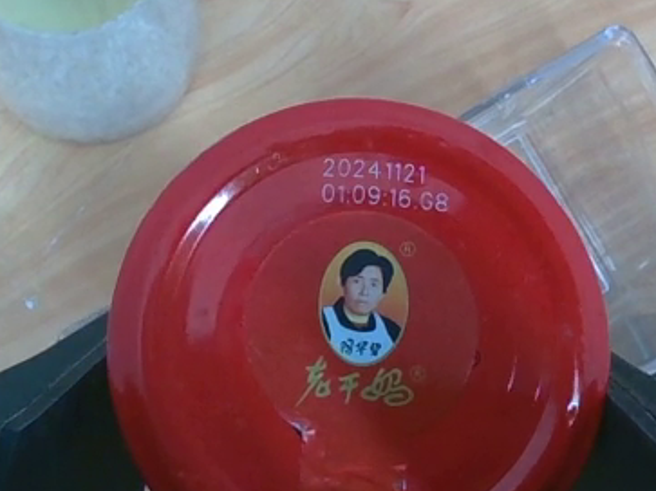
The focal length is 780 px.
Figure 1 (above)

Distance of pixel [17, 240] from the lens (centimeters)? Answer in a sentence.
From where the picture was taken, pixel [17, 240] is about 22.8 cm away.
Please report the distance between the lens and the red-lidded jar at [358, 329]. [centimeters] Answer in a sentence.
The range from the camera to the red-lidded jar at [358, 329] is 10.0 cm.
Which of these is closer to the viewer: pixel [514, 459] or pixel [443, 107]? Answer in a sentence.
Measured from the camera, the closer of pixel [514, 459] and pixel [443, 107] is pixel [514, 459].
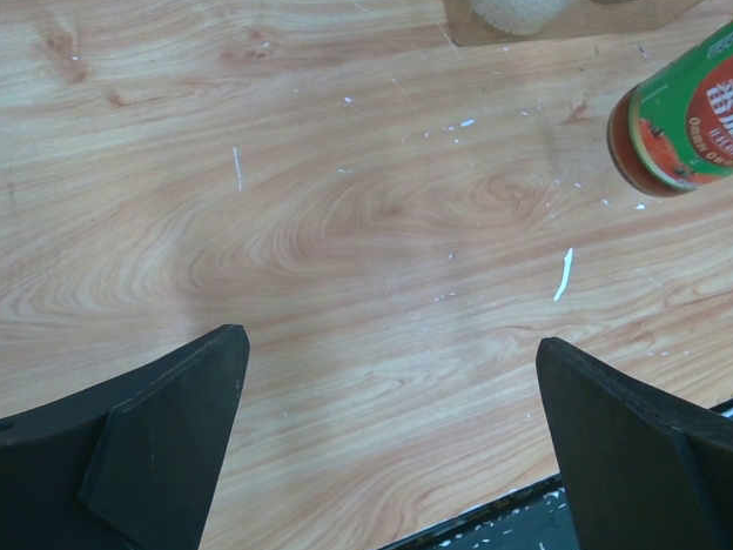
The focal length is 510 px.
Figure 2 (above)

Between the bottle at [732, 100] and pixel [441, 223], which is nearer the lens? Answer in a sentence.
Between the bottle at [732, 100] and pixel [441, 223], the nearer to the camera turns out to be the bottle at [732, 100].
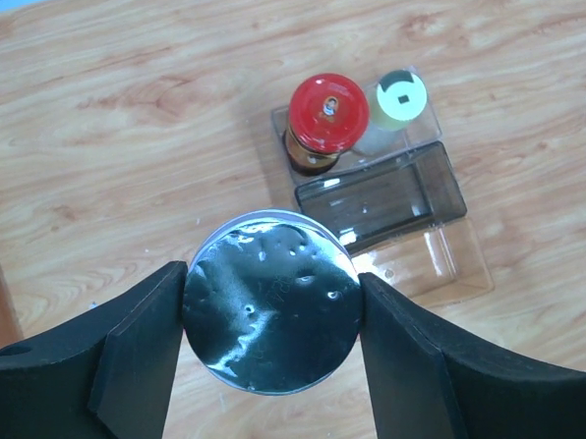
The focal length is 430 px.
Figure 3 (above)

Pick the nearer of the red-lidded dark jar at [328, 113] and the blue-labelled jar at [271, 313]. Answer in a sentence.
Of the red-lidded dark jar at [328, 113] and the blue-labelled jar at [271, 313], nearest the camera position is the blue-labelled jar.
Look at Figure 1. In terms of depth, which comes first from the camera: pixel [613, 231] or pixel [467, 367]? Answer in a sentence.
Of pixel [613, 231] and pixel [467, 367], the lower depth value goes to pixel [467, 367].
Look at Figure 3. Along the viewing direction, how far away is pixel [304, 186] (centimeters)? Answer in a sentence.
Pixel [304, 186] sits 41.9 cm from the camera.
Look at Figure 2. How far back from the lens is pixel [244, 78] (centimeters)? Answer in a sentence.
Along the camera's viewing axis, pixel [244, 78] is 27.0 cm out.
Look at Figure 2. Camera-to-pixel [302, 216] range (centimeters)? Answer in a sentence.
Pixel [302, 216] has a depth from the camera of 27.0 cm.
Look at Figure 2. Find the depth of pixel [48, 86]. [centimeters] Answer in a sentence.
The image puts pixel [48, 86] at a depth of 25.0 cm.
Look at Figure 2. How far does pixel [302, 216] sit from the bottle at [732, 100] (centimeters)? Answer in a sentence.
The Euclidean distance from the bottle at [732, 100] to pixel [302, 216] measures 19.3 cm.
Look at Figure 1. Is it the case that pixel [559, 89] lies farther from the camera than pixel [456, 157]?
Yes.
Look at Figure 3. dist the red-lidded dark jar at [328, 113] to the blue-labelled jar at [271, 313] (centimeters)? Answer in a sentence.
The distance separating the red-lidded dark jar at [328, 113] and the blue-labelled jar at [271, 313] is roughly 25.1 cm.
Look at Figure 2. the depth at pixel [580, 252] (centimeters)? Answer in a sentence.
Pixel [580, 252] sits 30.2 cm from the camera.
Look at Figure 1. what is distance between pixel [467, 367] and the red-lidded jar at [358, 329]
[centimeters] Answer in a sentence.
The vector from pixel [467, 367] to the red-lidded jar at [358, 329] has a length of 1.5 cm.
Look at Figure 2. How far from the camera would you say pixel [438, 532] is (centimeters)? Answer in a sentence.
Relative to the camera, pixel [438, 532] sits at a depth of 27.2 cm.
